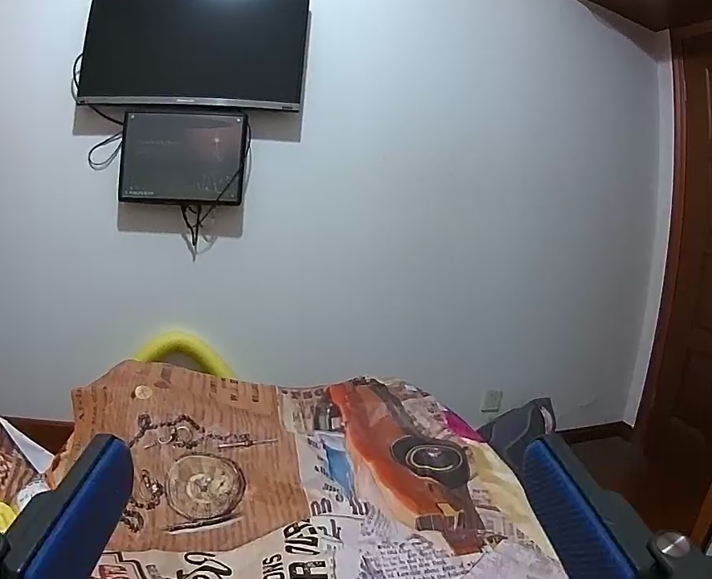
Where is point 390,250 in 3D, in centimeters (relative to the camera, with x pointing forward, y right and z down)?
(173.4, 12.3, -13.7)

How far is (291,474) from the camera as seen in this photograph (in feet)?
2.436

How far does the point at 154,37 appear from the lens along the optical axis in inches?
52.35

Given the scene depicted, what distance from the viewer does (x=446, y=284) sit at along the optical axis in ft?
5.954

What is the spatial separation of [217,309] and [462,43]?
4.337ft

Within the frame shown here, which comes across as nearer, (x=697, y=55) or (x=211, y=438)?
(x=211, y=438)

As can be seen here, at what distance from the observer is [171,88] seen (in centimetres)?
137.6

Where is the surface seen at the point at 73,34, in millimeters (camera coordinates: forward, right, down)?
(1309, -939, -876)

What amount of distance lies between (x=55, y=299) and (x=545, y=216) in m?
1.856

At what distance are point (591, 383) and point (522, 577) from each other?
1892 millimetres

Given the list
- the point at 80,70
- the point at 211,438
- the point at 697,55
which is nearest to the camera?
the point at 211,438

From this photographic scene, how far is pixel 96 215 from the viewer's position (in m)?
1.447

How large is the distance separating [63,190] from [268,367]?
3.072 ft

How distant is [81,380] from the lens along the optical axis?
4.967ft

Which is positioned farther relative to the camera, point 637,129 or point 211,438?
point 637,129

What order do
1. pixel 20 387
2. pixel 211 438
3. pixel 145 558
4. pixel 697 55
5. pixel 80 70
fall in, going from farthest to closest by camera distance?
pixel 697 55
pixel 20 387
pixel 80 70
pixel 211 438
pixel 145 558

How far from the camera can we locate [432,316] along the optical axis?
1.824 metres

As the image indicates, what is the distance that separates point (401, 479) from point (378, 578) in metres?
0.376

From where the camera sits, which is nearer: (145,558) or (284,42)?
(145,558)

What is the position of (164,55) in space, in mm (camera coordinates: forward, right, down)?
(1350, -593, -744)

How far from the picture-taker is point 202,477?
2.384 feet

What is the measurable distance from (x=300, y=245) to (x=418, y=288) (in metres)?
0.456

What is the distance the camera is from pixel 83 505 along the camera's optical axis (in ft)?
0.269
